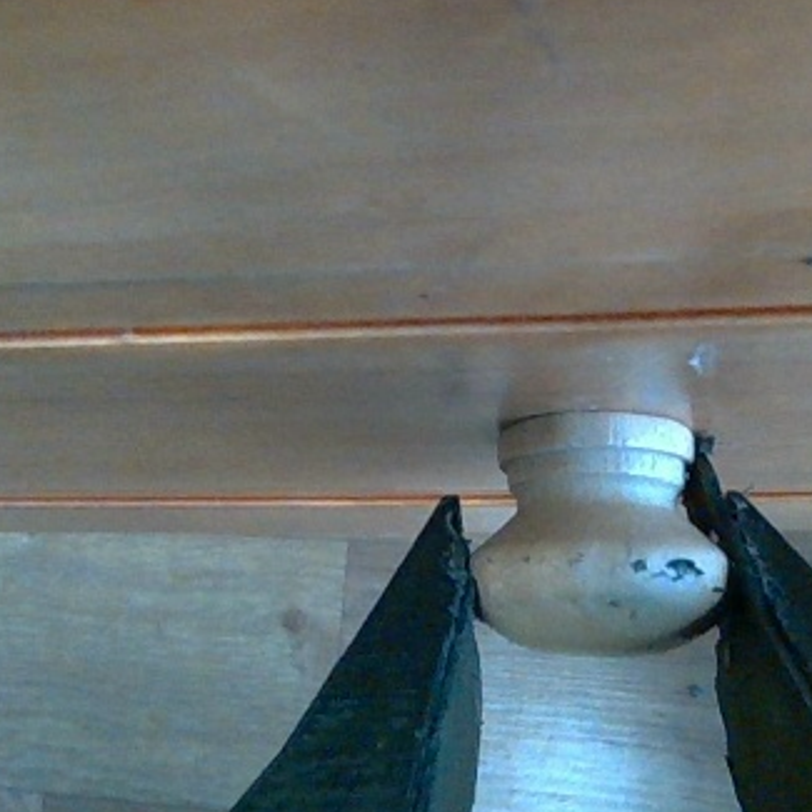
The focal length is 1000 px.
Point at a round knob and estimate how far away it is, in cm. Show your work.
Position in the image: (598, 565)
Edge pixels: (600, 410), (600, 655)
Apparent span = 655 − 410 = 245 px
Actual span ≈ 2.1 cm
Depth = focal length × actual span / apparent span = 1000 × 2.1 / 245 = 8.6 cm
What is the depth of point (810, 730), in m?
0.071
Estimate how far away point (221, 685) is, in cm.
41.6
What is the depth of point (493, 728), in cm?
39.5
